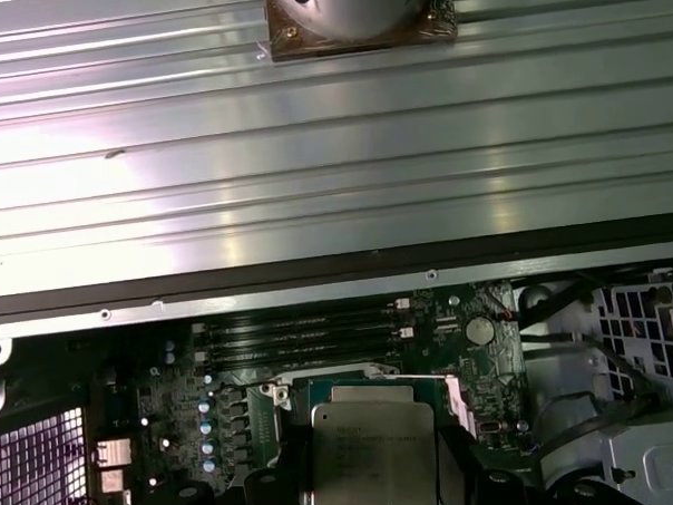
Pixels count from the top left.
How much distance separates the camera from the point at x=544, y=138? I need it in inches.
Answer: Its depth is about 14 inches.
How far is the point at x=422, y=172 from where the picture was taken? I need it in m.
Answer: Maybe 0.37 meters.
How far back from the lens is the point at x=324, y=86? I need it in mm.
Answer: 379 millimeters from the camera.
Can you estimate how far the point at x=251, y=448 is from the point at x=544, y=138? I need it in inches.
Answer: approx 13 inches
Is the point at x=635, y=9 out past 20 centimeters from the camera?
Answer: Yep.
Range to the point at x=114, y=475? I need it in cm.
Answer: Maybe 29 centimeters.
